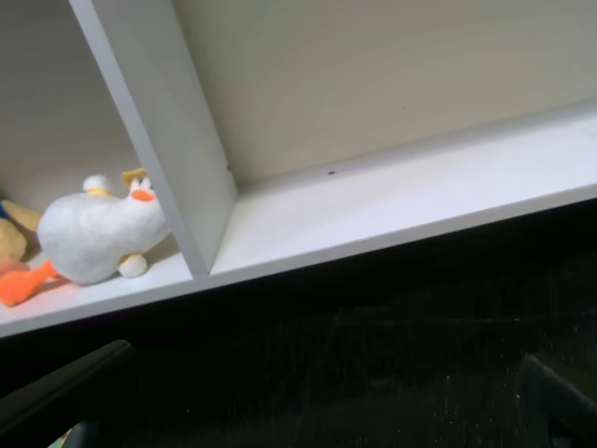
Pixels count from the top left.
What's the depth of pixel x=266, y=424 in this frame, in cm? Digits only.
29.5
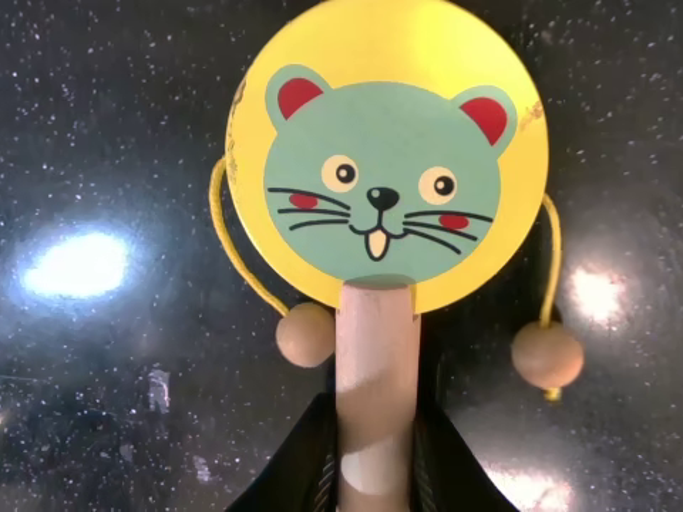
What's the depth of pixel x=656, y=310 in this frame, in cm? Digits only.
8.0
